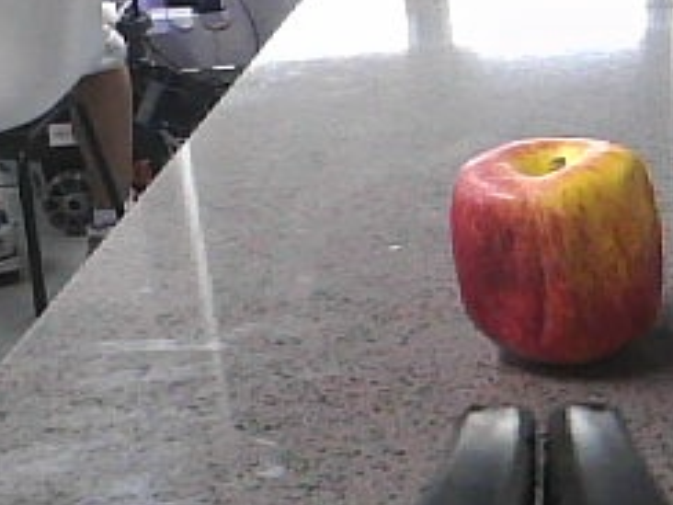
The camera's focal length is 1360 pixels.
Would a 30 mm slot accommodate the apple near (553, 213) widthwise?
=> no
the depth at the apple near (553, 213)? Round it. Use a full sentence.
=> The depth of the apple near (553, 213) is 41 cm.
